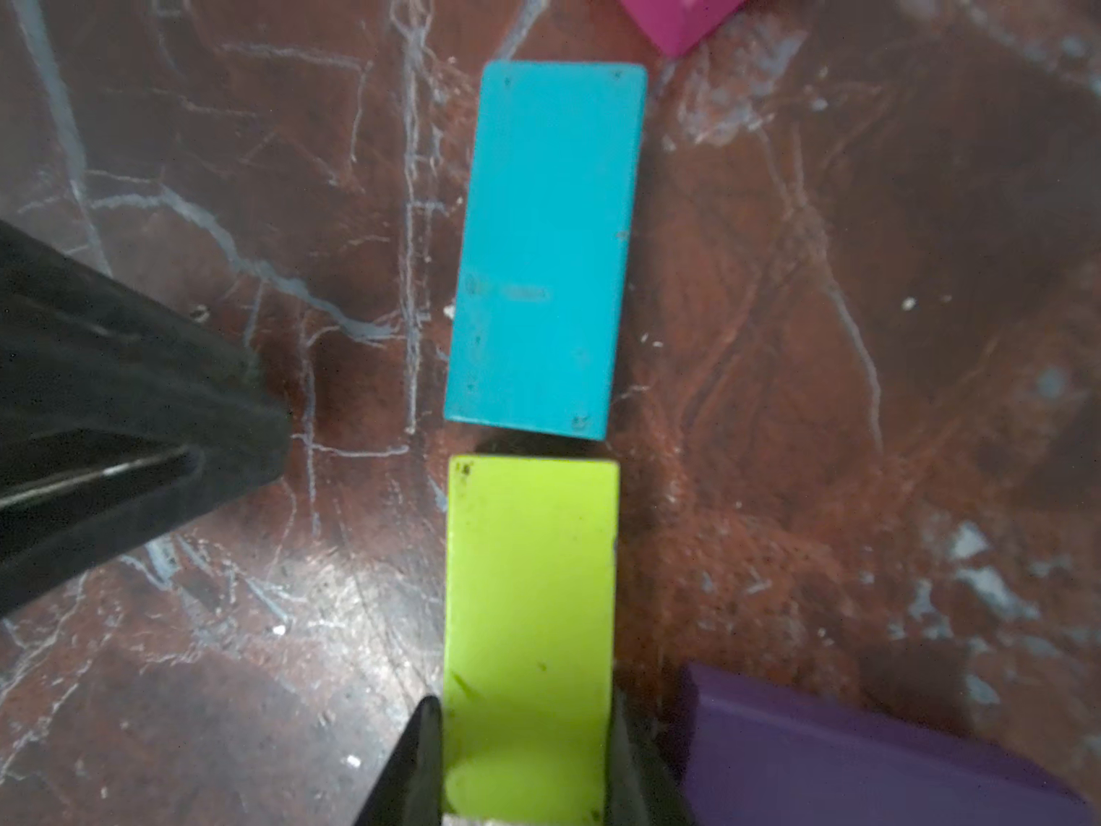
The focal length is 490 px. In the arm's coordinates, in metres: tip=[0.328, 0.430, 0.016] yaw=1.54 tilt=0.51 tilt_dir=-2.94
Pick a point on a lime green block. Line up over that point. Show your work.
Lime green block: at (529, 623)
Where the gripper would land: (522, 714)
Gap right in the picture ~ 0.002 m
Gap up in the picture ~ 0.020 m
Picture right, in the arm's axes = (cos(yaw), sin(yaw)) = (cos(1.54), sin(1.54)) = (0.031, 1.000)
Picture up, in the arm's axes = (-sin(yaw), cos(yaw)) = (-1.000, 0.031)
Move = gap right * picture right + gap up * picture up = 0.002 * (0.031, 1.000) + 0.020 * (-1.000, 0.031) = (-0.020, 0.003) m
New position = tip + move = (0.328, 0.430) + (-0.020, 0.003) = (0.308, 0.433) m
Length of the move = sqrt((-0.020)**2 + 0.003**2) = 0.02022 m
Already lined up (within 0.02 m)? 0.02022 >= 0.02, so no
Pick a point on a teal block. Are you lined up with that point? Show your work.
Teal block: at (544, 247)
Where the gripper would land: (522, 714)
Gap right in the picture ~ 0.006 m
Gap up in the picture ~ 0.081 m
Picture right, in the arm's axes = (cos(yaw), sin(yaw)) = (cos(1.54), sin(1.54)) = (0.031, 1.000)
Picture up, in the arm's axes = (-sin(yaw), cos(yaw)) = (-1.000, 0.031)
Move = gap right * picture right + gap up * picture up = 0.006 * (0.031, 1.000) + 0.081 * (-1.000, 0.031) = (-0.081, 0.009) m
New position = tip + move = (0.328, 0.430) + (-0.081, 0.009) = (0.247, 0.439) m
Length of the move = sqrt((-0.081)**2 + 0.009**2) = 0.081 m
Lined up (within 0.02 m)? 0.081 >= 0.02, so no
